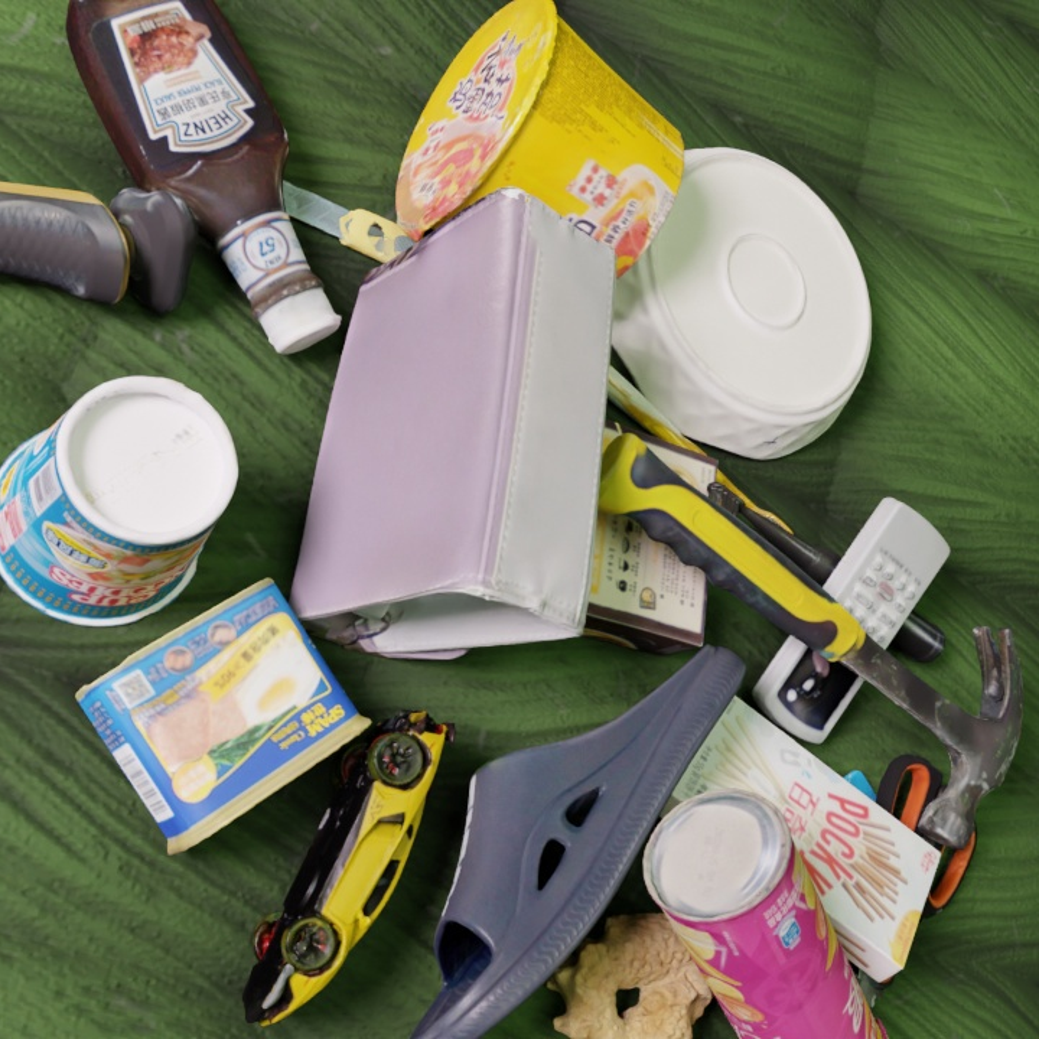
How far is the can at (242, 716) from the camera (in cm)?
59.7
